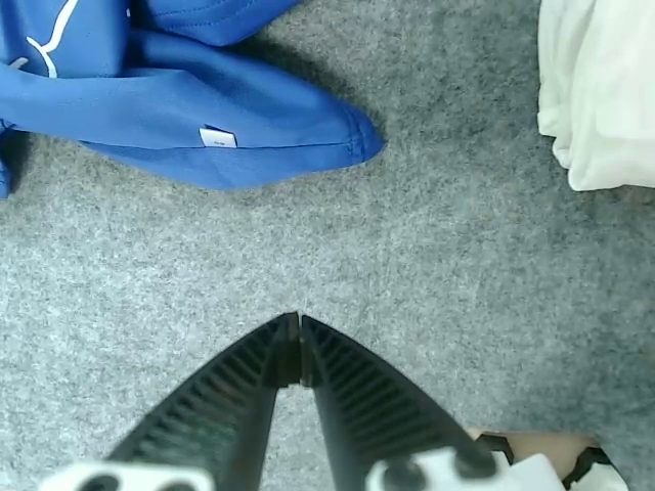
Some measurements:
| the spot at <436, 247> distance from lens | 22.7 cm. |
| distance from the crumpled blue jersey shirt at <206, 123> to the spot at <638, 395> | 24.5 cm. |
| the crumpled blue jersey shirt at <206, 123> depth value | 18.6 cm. |
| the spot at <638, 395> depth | 23.3 cm. |
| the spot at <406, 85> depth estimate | 21.2 cm. |
